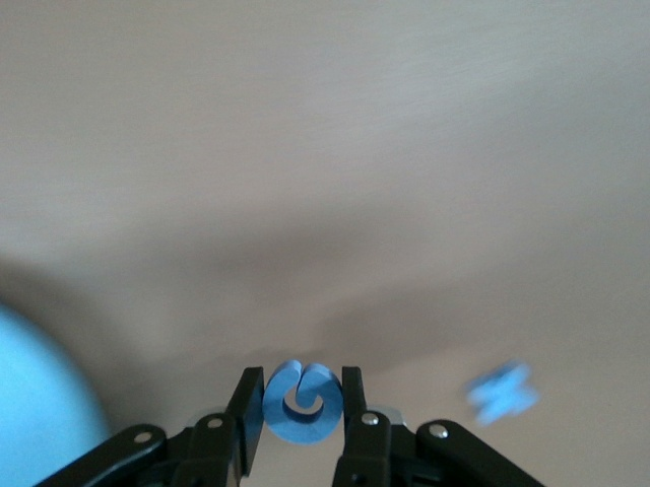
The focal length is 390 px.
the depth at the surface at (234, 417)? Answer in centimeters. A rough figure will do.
Around 12 cm.

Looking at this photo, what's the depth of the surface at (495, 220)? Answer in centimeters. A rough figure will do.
Estimated at 19 cm.

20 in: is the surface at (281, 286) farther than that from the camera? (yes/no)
no

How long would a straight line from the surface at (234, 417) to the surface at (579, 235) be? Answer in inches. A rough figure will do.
Looks like 7 in.

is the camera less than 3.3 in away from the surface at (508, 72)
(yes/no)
no

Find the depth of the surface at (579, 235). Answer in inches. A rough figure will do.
About 7 in from the camera.

